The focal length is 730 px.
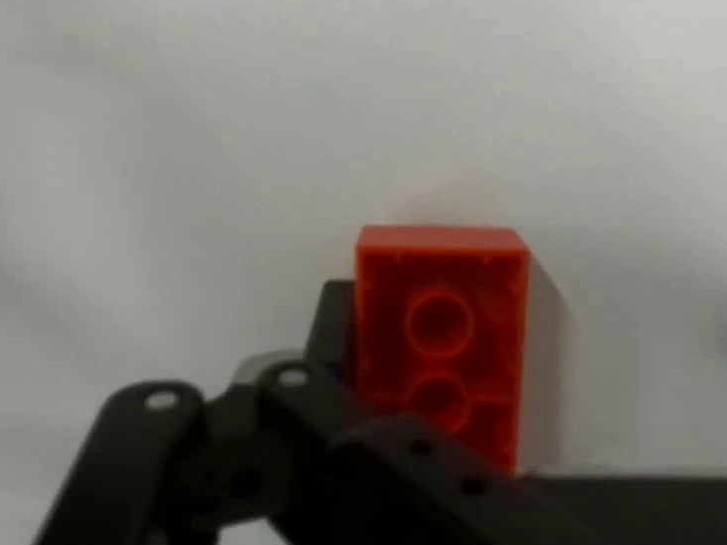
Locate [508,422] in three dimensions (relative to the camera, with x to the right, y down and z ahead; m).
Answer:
(0.029, 0.030, 0.145)

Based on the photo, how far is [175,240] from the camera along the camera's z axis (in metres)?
0.165

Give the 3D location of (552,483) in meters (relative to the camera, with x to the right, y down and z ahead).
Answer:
(0.024, 0.027, 0.092)

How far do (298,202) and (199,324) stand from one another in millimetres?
37

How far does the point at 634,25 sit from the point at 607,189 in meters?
0.034

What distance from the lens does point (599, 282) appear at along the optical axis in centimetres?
15.9

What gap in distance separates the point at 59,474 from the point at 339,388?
0.099m

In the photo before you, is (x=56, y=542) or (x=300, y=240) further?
(x=300, y=240)

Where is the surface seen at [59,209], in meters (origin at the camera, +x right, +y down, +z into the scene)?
(-0.067, -0.014, 0.165)

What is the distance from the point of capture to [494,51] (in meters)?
0.151

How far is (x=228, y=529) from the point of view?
0.179 metres

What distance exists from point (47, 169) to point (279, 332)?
2.42 inches

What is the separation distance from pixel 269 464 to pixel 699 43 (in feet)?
0.390

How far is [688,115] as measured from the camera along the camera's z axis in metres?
0.150

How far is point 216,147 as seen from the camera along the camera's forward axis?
16.0 centimetres

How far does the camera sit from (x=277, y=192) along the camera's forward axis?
161mm

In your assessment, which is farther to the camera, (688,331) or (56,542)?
(688,331)

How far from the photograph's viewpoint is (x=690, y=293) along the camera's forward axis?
0.518 feet

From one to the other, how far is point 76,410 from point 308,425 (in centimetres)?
9.3

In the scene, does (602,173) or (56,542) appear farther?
(602,173)

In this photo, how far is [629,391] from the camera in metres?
0.164
